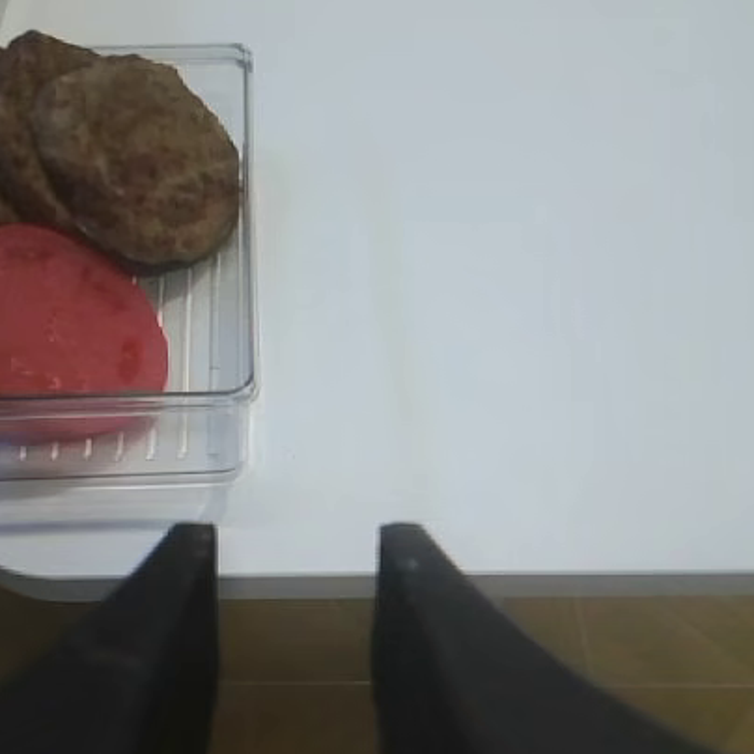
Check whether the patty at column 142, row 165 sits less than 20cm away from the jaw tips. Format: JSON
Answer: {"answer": false}
